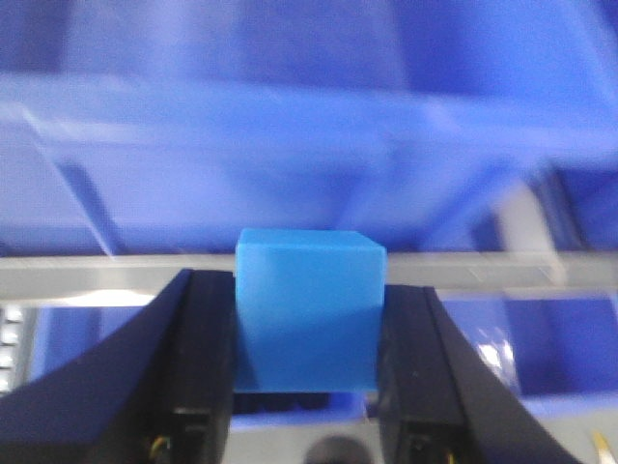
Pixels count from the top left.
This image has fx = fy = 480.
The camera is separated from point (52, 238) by 297 mm.
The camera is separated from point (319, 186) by 249 mm.
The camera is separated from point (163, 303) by 95 mm.
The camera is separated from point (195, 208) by 270 mm.
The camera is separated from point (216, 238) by 311 mm.
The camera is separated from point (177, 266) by 328 mm.
